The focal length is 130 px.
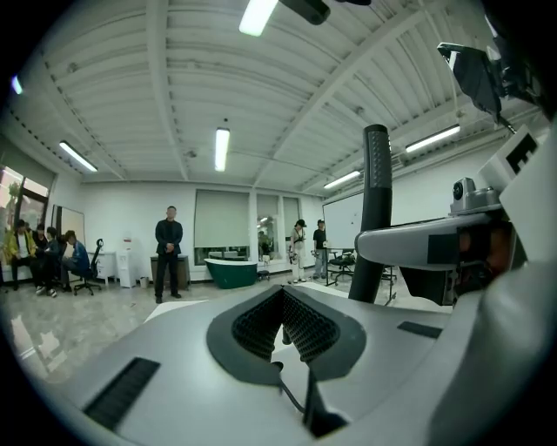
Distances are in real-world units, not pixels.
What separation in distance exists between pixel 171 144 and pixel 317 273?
4035mm

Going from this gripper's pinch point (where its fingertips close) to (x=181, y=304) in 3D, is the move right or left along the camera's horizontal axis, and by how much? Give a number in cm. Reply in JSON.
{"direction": "left", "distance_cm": 75.2}

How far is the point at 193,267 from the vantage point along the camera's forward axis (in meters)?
2.85

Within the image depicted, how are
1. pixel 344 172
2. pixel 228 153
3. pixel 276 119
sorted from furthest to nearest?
pixel 344 172 > pixel 228 153 > pixel 276 119

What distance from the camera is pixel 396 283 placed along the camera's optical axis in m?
2.05

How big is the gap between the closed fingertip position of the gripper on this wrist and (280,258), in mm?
4092

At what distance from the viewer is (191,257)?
2.87 meters

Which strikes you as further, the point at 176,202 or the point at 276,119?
the point at 176,202

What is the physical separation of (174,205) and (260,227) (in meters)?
2.45

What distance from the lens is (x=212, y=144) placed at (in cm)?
205.9

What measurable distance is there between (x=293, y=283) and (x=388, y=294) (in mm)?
1941

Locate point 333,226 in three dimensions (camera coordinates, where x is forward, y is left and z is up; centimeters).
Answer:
(228.0, -97.1, -8.2)

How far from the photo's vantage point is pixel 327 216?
2.42 m

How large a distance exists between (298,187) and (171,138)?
3.66m

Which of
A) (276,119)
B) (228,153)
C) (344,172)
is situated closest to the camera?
(276,119)

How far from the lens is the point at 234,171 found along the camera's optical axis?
10.264ft

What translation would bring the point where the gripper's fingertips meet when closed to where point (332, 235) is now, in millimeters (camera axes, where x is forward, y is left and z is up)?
(2179, -953, -203)

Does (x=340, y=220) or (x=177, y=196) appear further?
(x=177, y=196)

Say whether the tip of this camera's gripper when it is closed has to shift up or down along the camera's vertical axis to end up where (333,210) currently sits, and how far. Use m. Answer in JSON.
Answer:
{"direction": "up", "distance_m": 0.258}

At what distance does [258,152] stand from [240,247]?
2.52m

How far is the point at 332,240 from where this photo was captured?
228.3 centimetres

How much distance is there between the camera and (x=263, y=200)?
4045mm

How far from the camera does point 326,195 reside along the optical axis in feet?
16.25

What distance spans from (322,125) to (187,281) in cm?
397.6

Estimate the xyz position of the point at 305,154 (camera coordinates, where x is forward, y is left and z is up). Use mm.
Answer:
(2637, -558, 1448)

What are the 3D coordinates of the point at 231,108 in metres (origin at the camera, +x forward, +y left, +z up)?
(1.406, 0.655, 1.543)
